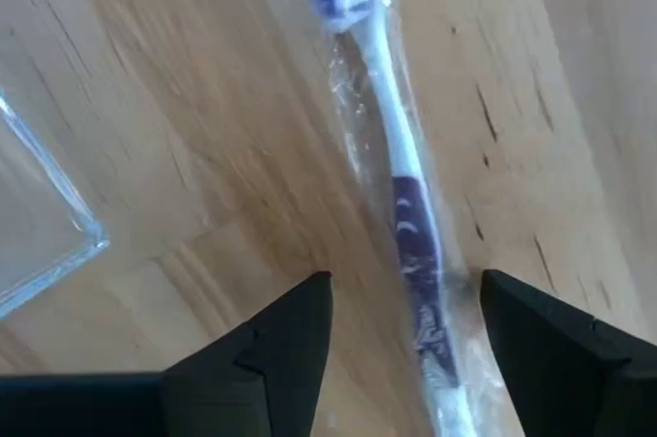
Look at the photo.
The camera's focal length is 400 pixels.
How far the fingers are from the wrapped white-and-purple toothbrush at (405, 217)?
0.021 metres
